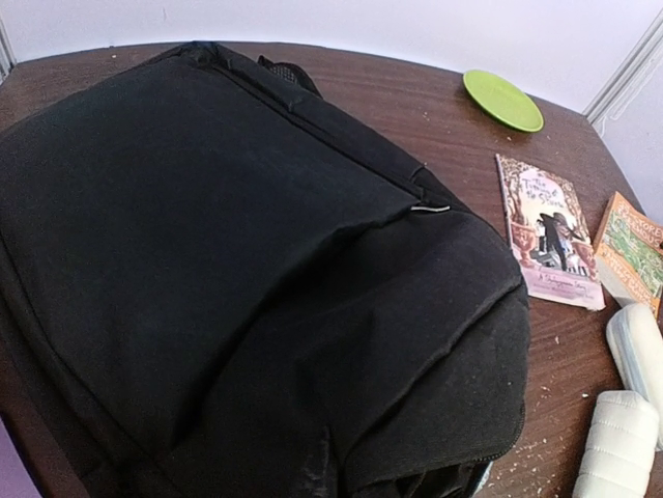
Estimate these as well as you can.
Query: For the point at [333, 81] and the point at [561, 446], how much farther from the camera is the first?
A: 6.7 in B: 4.4 in
Result: A: 6.7 in
Query: The point at [182, 202] vs the point at [486, 75], which is nearer the lens?
A: the point at [486, 75] B: the point at [182, 202]
Result: B: the point at [182, 202]
Query: Is it the point at [361, 36] or the point at [114, 403] that's closer to the camera?
A: the point at [361, 36] B: the point at [114, 403]
Result: B: the point at [114, 403]
Query: How far from the camera would you say the point at [595, 357] is?
A: 11.7 in B: 3.3 in C: 6.2 in
Result: A: 11.7 in
Query: How far apart, point to point, are the point at [561, 446] and the point at [182, 202]?
A: 14.3 in B: 24.3 in C: 41.4 in
Result: A: 14.3 in
